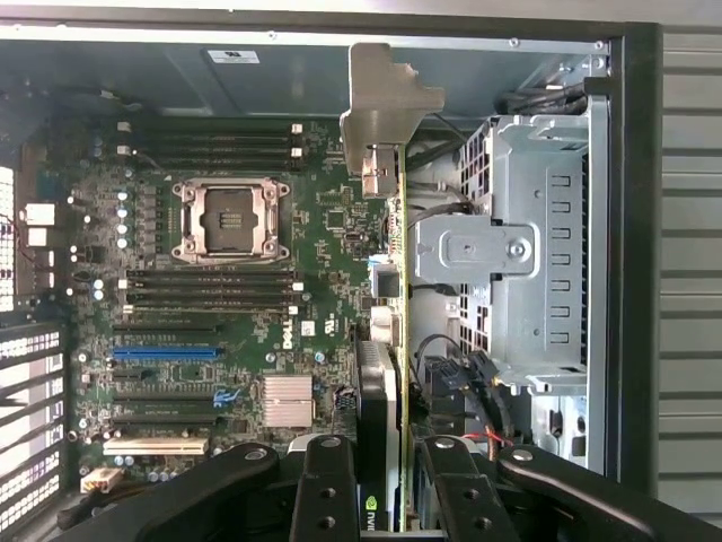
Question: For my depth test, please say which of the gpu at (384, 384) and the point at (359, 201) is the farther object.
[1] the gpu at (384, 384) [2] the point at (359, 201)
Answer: 2

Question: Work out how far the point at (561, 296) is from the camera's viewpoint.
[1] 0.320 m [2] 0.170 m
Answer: 1

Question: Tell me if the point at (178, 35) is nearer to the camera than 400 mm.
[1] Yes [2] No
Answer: 1

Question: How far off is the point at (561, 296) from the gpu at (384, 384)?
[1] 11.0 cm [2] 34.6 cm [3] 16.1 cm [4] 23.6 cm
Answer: 4

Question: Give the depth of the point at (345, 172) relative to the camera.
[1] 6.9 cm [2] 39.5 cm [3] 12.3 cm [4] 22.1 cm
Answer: 2

